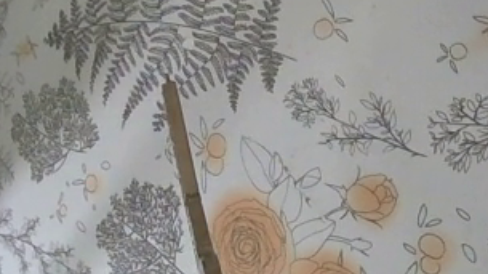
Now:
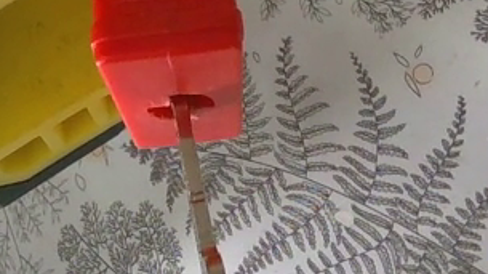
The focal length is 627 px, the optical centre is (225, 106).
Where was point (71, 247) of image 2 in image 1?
[19, 130]
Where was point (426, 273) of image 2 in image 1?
[243, 67]
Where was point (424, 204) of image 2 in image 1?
[238, 14]
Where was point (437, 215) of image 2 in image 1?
[246, 20]
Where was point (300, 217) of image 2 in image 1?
[160, 53]
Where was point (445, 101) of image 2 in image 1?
out of view
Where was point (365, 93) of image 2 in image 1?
out of view
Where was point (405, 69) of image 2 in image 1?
out of view
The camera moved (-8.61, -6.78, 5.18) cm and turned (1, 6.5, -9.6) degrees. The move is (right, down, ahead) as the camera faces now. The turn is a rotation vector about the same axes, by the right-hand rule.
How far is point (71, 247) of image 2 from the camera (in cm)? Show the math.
In image 1: (19, 130)
Lens distortion: small
Corrected for the turn = (19, 130) rotated by (-1, -6.5, 9.6) degrees = (-65, 100)
Shift in y = 100 - 247 = -147 px
Pixels from centre = 100 - 106 = -6 px
Depth = (focal length · move down - pixels from centre · move ahead) / shift = (627 · (-6.78) - (-6) · 5.18) / (-147) = (-4251.06 - (-31.08)) / (-147) = -4219.98 / (-147) = 28.7 cm
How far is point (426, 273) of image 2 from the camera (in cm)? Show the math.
In image 1: (243, 67)
Lens distortion: small
Corrected for the turn = (243, 67) rotated by (-1, -6.5, 9.6) degrees = (177, 75)
Shift in x = 177 - 426 = -249 px
Pixels from centre = 177 - 225 = -48 px
Depth = (focal length · move right - pixels from centre · move ahead) / shift = (627 · (-8.61) - (-48) · 5.18) / (-249) = (-5398.47 - (-248.64)) / (-249) = -5149.83 / (-249) = 20.7 cm
